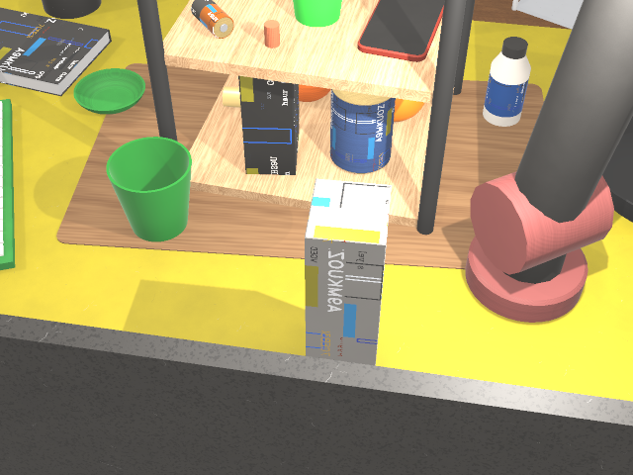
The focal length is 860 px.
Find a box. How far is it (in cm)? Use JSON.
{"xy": [345, 269], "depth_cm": 70.3}
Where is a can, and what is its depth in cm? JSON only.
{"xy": [361, 131], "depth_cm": 97.6}
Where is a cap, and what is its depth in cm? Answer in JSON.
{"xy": [272, 34], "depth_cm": 88.9}
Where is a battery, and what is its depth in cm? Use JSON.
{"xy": [213, 18], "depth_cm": 89.8}
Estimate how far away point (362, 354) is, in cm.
78.3
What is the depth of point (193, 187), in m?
1.024
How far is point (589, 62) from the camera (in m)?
0.664
